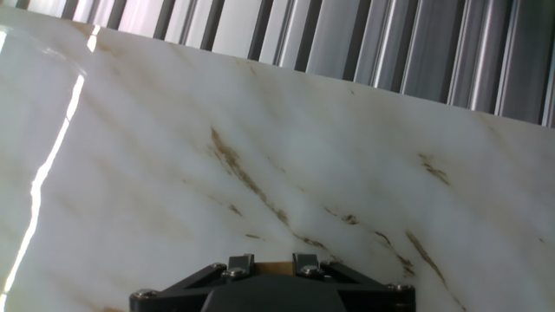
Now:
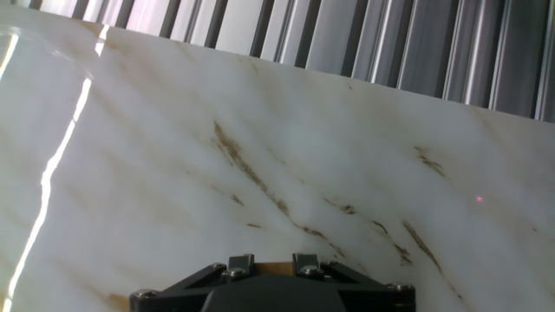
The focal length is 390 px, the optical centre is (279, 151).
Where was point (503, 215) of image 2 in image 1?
[508, 225]
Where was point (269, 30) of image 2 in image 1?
[268, 32]
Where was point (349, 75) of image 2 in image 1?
[351, 80]
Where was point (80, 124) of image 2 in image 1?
[71, 128]
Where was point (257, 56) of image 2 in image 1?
[256, 59]
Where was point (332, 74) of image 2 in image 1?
[334, 79]
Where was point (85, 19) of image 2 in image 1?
[75, 19]
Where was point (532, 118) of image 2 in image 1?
[539, 124]
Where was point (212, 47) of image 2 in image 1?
[209, 49]
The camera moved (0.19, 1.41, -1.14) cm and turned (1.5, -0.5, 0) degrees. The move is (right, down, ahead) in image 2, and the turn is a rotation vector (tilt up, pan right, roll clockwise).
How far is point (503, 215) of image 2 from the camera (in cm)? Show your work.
In image 1: (508, 225)
Lens distortion: small
Corrected for the turn = (508, 225) rotated by (-1.5, 0.5, 0) degrees = (514, 236)
Disparity in y = 236 − 215 = 21 px
Pixels from centre = 236 − 151 = 85 px
Depth = (focal length × move down − pixels from centre × move ahead) / disparity = (390 × 1.41 − 85 × (-1.14)) / 21 = (549.9 − (-96.9)) / 21 = 646.8 / 21 = 30.8 cm
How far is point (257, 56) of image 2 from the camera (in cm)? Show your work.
In image 1: (256, 59)
Lens distortion: small
Corrected for the turn = (256, 59) rotated by (-1.5, 0.5, 0) degrees = (260, 70)
Disparity in y = 70 − 56 = 14 px
Pixels from centre = 70 − 151 = -81 px
Depth = (focal length × move down − pixels from centre × move ahead) / disparity = (390 × 1.41 − (-81) × (-1.14)) / 14 = (549.9 − 92.34) / 14 = 457.56 / 14 = 32.7 cm
